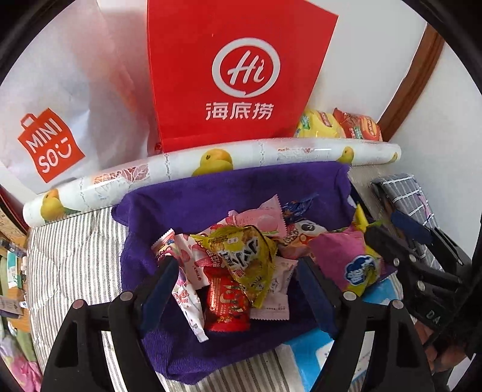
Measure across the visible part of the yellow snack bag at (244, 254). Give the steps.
Actual span ≈ 4.0 cm
Endpoints: (228, 269), (265, 236)
Span in pixels = √((265 - 228)² + (269 - 236)²) = 50 px
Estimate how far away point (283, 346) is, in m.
0.132
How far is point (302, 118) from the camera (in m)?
0.313
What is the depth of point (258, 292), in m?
0.149
